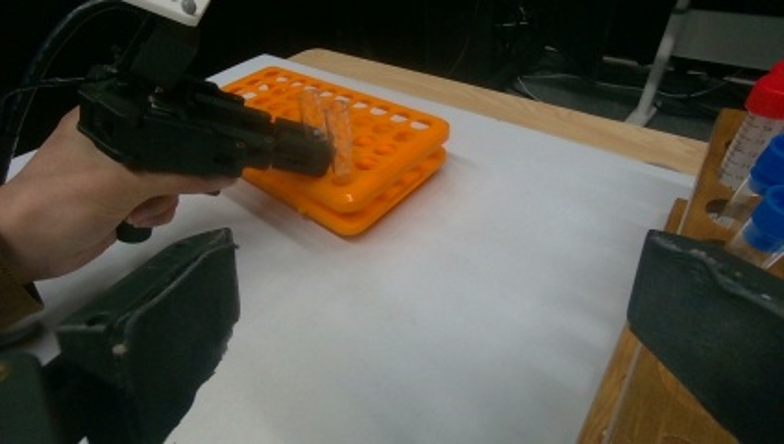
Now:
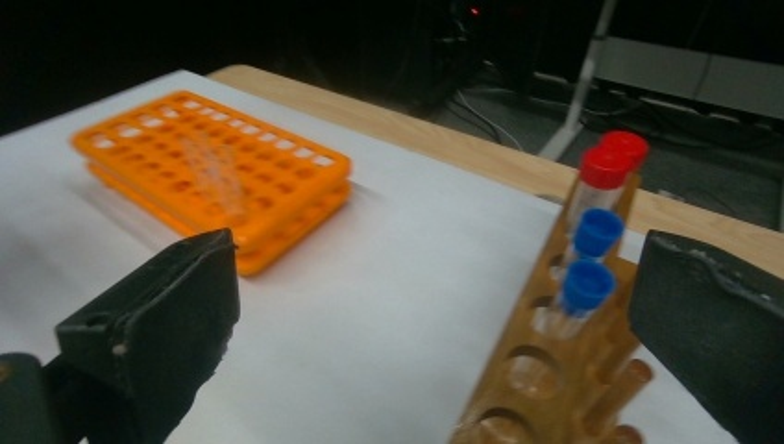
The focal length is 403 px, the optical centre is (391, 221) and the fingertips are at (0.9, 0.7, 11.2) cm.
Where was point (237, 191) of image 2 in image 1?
[342, 151]
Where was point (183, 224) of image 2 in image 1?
[284, 188]
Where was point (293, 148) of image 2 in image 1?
[386, 115]
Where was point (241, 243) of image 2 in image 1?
[346, 202]
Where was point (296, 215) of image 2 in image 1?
[396, 178]
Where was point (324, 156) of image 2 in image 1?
[418, 121]
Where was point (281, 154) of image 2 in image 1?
[376, 119]
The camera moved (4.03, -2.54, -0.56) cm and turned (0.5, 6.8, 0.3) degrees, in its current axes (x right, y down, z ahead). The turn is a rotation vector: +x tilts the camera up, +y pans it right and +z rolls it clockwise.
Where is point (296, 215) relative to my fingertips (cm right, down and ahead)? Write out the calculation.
In image 1: (396, 178)
Lens distortion: small
With the camera's turn undone = (396, 178) rotated by (-0.5, -6.8, -0.3) degrees = (348, 181)
Shift in x = 348 − 296 = 52 px
Pixels from centre = 348 − 391 = -43 px
Depth = (focal length × move right − pixels from centre × move ahead) / shift = (403 × 4.03 − (-43) × (-0.56)) / 52 = (1624.09 − 24.08) / 52 = 1600.01 / 52 = 30.8 cm
Right of the camera = (x − centre x) × depth / focal length = (296 − 391) × 30.8 / 403 = -7.3 cm
Down from the camera = (y − centre y) × depth / focal length = (215 − 221) × 30.8 / 403 = -0.5 cm
From the fingertips = (right, down, depth) − fingertips = (-7.3, -0.5, 30.8) − (0.9, 0.7, 11.2) = (-8.2, -1.2, 19.6) cm
Would the fingertips close on that exact spot? no
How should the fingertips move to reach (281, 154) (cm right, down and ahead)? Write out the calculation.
In image 1: (376, 119)
Lens distortion: small
With the camera's turn undone = (376, 119) rotated by (-0.5, -6.8, -0.3) degrees = (327, 122)
Shift in x = 327 − 281 = 46 px
Pixels from centre = 327 − 391 = -64 px
Depth = (focal length × move right − pixels from centre × move ahead) / shift = (403 × 4.03 − (-64) × (-0.56)) / 46 = (1624.09 − 35.84) / 46 = 1588.25 / 46 = 34.5 cm
Right of the camera = (x − centre x) × depth / focal length = (281 − 391) × 34.5 / 403 = -9.4 cm
Down from the camera = (y − centre y) × depth / focal length = (154 − 221) × 34.5 / 403 = -5.7 cm
From the fingertips = (right, down, depth) − fingertips = (-9.4, -5.7, 34.5) − (0.9, 0.7, 11.2) = (-10.3, -6.4, 23.3) cm
Would the fingertips close on that exact spot? no
